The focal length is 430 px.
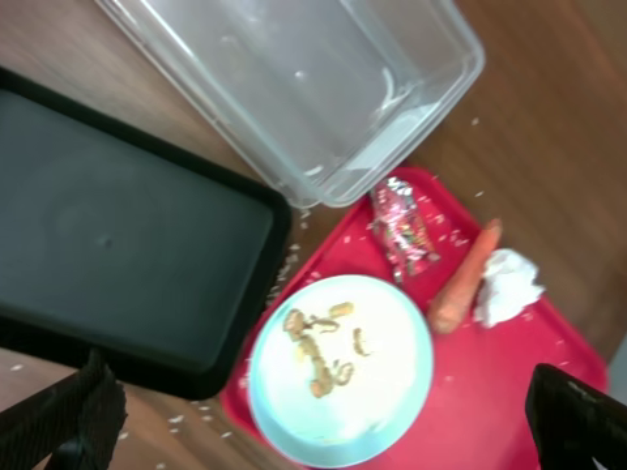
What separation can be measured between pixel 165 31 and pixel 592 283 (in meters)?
0.55

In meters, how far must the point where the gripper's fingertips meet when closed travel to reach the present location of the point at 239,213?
0.30

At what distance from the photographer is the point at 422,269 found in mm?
437

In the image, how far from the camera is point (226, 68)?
37.7 cm

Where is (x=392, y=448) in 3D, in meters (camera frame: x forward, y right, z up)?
(0.437, 0.082, -0.223)

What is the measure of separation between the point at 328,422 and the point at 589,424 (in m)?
0.37

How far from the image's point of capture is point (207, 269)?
0.38 meters

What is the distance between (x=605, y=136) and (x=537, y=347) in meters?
0.27

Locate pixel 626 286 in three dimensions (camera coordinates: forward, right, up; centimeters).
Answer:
(52.6, 40.0, -6.6)

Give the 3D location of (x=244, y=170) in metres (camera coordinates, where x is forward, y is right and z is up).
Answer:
(0.385, -0.062, 0.058)

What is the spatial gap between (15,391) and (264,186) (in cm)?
26.1

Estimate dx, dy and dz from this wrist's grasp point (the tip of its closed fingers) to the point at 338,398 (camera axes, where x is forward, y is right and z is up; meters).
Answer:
(0.318, 0.023, -0.127)

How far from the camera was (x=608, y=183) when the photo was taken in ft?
1.68

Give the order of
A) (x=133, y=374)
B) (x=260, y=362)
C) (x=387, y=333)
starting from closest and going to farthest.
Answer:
(x=133, y=374) → (x=260, y=362) → (x=387, y=333)

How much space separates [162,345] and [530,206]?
1.366 ft

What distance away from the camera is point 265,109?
0.39 m

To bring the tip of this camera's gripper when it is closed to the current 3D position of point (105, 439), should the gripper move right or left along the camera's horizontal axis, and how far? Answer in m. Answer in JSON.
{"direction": "left", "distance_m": 0.046}

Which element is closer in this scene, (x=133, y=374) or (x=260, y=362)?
(x=133, y=374)

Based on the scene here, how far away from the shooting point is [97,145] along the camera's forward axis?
0.35m

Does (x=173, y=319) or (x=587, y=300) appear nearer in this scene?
(x=173, y=319)

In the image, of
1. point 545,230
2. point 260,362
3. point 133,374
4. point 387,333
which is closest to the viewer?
point 133,374

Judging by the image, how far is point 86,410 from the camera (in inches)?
3.29

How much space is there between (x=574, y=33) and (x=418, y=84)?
0.23 meters

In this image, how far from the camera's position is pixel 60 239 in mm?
346

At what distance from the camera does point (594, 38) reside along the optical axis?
496mm

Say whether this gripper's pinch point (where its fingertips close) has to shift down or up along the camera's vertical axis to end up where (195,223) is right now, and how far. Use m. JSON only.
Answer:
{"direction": "up", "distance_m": 0.044}
